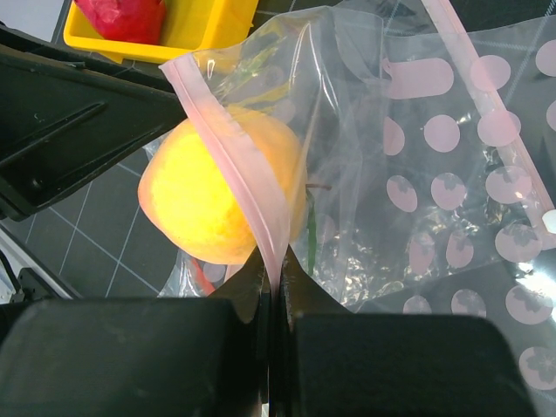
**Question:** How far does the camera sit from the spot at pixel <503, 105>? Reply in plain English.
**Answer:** The depth of the spot at pixel <503, 105> is 24.3 cm.

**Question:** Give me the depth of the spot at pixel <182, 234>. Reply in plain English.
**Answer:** The scene depth at the spot at pixel <182, 234> is 13.9 cm.

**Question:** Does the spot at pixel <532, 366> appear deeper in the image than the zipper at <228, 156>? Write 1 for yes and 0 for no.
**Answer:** 1

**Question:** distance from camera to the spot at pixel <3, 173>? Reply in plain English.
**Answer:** The range from the camera to the spot at pixel <3, 173> is 13.3 cm.

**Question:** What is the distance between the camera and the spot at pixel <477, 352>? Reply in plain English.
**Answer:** The depth of the spot at pixel <477, 352> is 3.2 cm.

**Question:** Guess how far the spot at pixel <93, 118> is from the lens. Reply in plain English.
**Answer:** The spot at pixel <93, 118> has a depth from the camera of 14.5 cm.

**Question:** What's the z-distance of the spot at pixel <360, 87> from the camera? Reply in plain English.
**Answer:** The scene depth at the spot at pixel <360, 87> is 29.2 cm.

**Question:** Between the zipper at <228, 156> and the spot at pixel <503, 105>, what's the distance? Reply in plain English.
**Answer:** The 3D distance between the zipper at <228, 156> and the spot at pixel <503, 105> comes to 22.9 cm.

